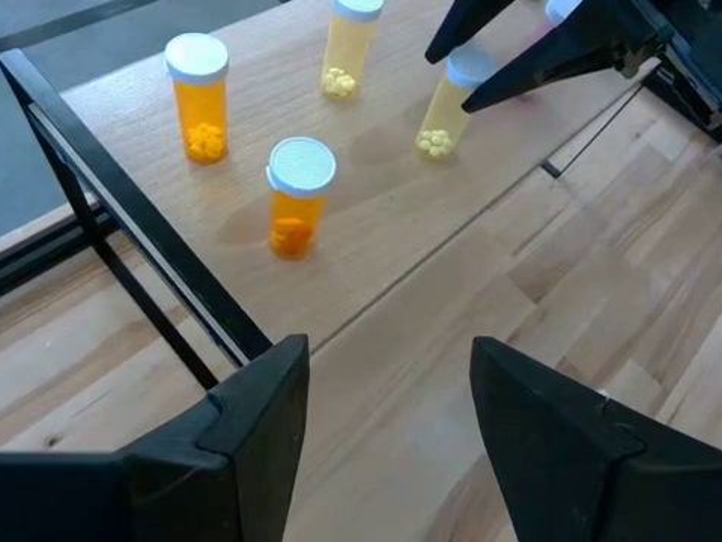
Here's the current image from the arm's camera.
1. How much does the wrist need to advance for the fingertips to be even with the yellow bottle at (442, 112)?
17.6 centimetres
2. aligned with the yellow bottle at (442, 112) within 3 centimetres?
No
